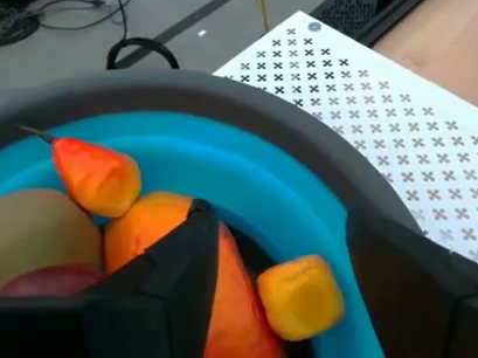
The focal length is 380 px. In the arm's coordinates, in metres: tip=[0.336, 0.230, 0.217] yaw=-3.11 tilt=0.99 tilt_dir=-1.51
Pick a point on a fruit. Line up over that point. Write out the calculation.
Fruit: at (298, 288)
Going straight down, the gripper lands at: (278, 253)
Error right in the picture: about 0.006 m
Error up in the picture: about -0.013 m
Picture right, in the arm's axes = (cos(yaw), sin(yaw)) = (cos(-3.11), sin(-3.11)) = (-1.000, -0.032)
Picture up, in the arm's axes = (-sin(yaw), cos(yaw)) = (0.032, -1.000)
Move = error right * picture right + error up * picture up = 0.006 * (-1.000, -0.032) + (-0.013) * (0.032, -1.000) = (-0.006, 0.013) m
New position = tip + move = (0.336, 0.230) + (-0.006, 0.013) = (0.330, 0.243) m
Distance to move = sqrt((-0.006)^2 + 0.013^2) = 0.014 m
Lined up to begin with (within 0.02 m)? 0.014 < 0.02, so yes
